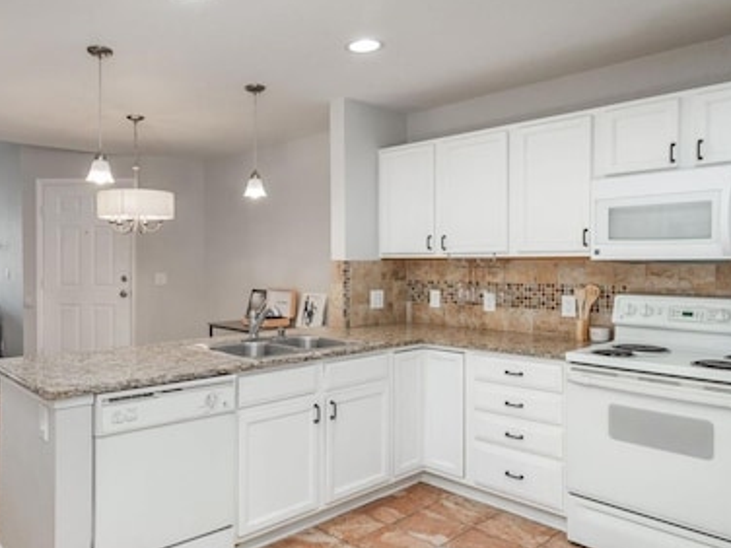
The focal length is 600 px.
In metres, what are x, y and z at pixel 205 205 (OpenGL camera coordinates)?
(-1.74, 0.74, -6.25)

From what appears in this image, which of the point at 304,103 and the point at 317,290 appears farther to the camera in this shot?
the point at 317,290

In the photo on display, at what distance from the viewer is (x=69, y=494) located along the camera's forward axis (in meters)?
1.97

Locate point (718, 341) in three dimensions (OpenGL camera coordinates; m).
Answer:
(1.63, -0.32, -3.05)

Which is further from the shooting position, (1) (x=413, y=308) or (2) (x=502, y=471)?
(1) (x=413, y=308)

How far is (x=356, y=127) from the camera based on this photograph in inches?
155

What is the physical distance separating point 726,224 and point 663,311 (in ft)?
1.95

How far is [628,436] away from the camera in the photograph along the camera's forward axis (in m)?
2.73

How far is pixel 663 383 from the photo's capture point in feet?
8.64

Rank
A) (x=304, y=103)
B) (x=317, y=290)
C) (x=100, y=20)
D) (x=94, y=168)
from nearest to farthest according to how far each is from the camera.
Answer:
(x=100, y=20)
(x=94, y=168)
(x=304, y=103)
(x=317, y=290)

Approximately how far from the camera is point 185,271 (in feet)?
20.1

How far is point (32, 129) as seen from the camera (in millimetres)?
4498

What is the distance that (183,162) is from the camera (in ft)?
20.0

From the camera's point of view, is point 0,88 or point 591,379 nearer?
point 591,379

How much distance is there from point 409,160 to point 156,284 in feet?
10.8

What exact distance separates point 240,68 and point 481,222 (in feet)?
5.39

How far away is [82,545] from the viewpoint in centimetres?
201

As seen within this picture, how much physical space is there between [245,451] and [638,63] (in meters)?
2.82

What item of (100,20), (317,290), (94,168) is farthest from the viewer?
(317,290)

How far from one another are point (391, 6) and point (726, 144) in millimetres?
1597

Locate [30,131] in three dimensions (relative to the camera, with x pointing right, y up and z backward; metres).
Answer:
(-2.75, 1.17, -4.57)

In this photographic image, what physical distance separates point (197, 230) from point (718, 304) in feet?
15.5

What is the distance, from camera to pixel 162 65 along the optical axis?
312cm
